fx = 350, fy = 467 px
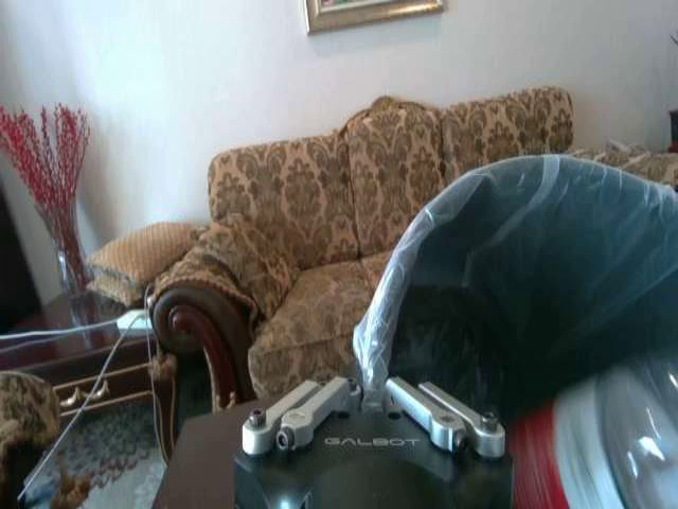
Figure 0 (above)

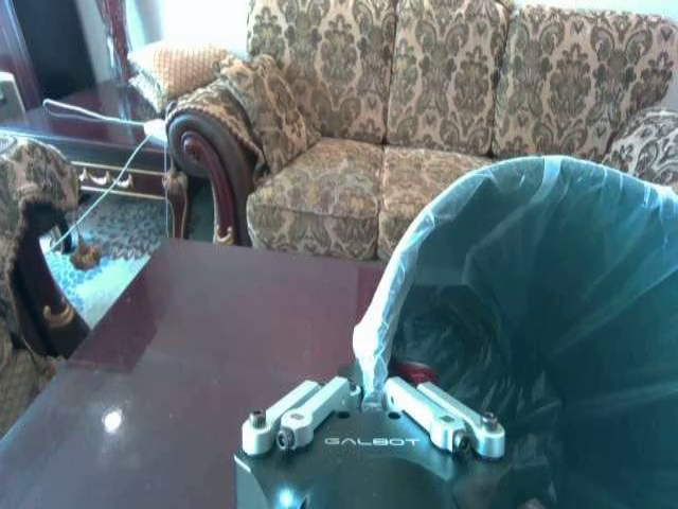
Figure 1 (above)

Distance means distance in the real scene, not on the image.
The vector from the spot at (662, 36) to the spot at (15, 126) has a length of 10 ft.
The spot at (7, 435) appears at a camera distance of 2 ft.
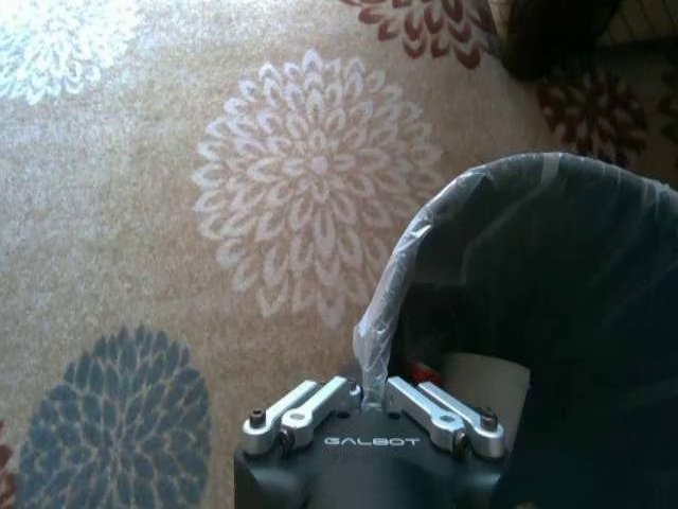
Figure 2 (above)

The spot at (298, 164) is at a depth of 2 ft.
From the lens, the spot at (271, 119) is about 2 ft away.
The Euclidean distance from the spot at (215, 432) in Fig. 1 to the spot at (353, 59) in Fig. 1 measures 5 ft.
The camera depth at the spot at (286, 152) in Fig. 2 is 2 ft.
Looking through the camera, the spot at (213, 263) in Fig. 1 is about 3 ft away.
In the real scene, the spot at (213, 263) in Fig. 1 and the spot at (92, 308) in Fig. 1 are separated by 3 ft, point to point.
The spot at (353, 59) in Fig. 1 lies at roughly 6 ft from the camera.
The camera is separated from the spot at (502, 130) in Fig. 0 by 6 ft.
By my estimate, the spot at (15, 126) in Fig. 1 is 5 ft from the camera.
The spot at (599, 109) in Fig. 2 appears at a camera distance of 2 ft.
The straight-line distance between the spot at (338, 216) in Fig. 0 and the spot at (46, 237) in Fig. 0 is 6 ft.
